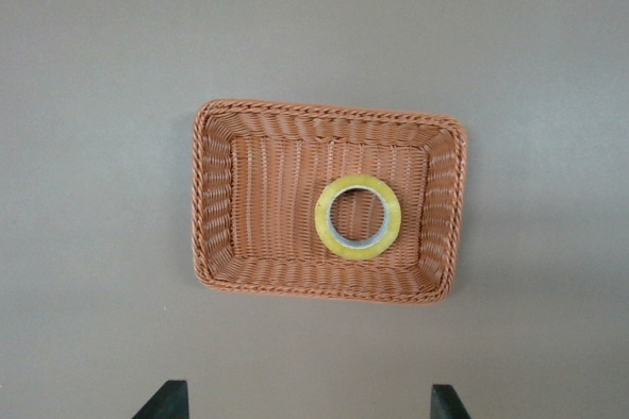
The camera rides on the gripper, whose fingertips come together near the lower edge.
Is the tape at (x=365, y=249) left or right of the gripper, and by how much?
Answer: Right: 4.8 cm
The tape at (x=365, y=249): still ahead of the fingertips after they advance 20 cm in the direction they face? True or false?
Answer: True
